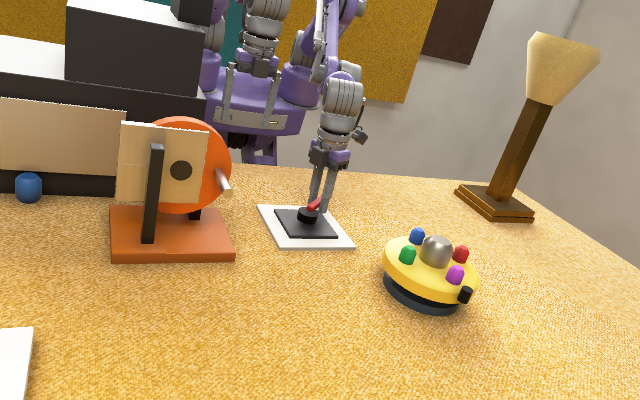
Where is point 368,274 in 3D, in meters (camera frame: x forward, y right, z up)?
(0.912, 0.093, -0.143)

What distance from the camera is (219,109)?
1444 millimetres

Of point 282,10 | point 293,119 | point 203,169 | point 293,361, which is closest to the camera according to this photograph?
point 293,361

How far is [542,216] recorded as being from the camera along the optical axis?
145.7 centimetres

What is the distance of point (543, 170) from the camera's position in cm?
338.3

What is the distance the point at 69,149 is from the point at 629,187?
3039mm

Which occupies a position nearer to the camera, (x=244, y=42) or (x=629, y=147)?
(x=244, y=42)

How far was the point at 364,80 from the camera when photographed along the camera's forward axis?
9.055ft

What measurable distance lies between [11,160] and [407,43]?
92.18 inches

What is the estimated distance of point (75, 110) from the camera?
0.822m

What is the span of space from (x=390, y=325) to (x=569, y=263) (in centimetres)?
65.2

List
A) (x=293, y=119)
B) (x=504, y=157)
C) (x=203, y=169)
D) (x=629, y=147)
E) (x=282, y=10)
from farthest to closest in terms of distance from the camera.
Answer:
(x=629, y=147)
(x=293, y=119)
(x=504, y=157)
(x=282, y=10)
(x=203, y=169)

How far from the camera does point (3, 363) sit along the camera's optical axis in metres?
0.526

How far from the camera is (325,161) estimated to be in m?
0.962

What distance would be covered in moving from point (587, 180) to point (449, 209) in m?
2.242

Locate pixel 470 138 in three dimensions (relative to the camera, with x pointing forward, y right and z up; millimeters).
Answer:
(3408, 1076, 440)

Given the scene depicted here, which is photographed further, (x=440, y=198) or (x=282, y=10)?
(x=440, y=198)

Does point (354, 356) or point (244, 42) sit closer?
point (354, 356)

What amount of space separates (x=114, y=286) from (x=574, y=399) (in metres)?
0.722

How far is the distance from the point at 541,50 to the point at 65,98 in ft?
3.492

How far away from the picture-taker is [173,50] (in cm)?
84.0

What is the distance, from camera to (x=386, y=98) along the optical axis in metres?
2.875

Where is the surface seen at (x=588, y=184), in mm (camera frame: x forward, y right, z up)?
(3076, 1732, 100)
